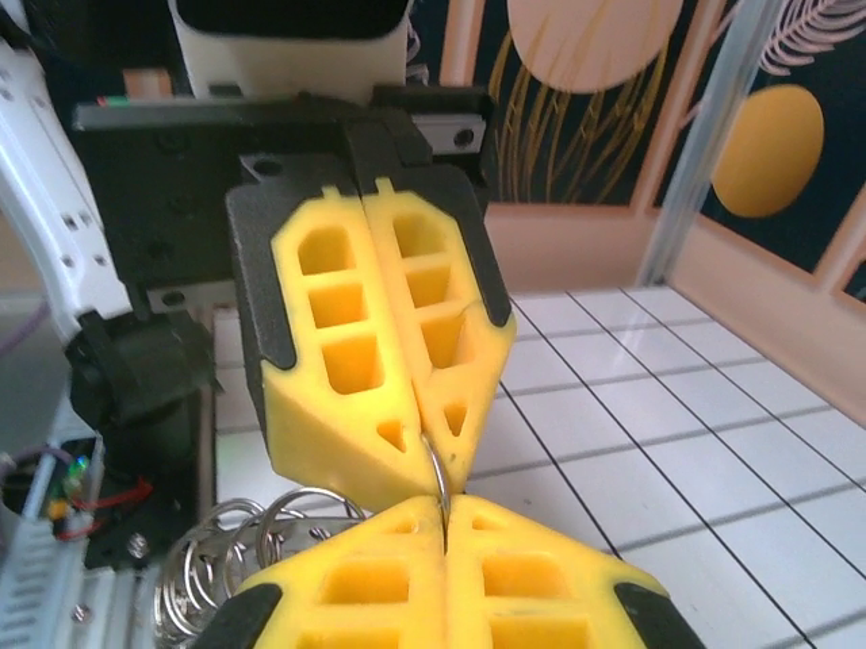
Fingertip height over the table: 28.4 cm.
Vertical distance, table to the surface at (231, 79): 33.9 cm.
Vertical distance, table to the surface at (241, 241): 31.9 cm.
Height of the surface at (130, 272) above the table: 29.5 cm.
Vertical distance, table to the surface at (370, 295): 31.2 cm.
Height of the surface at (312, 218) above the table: 32.2 cm.
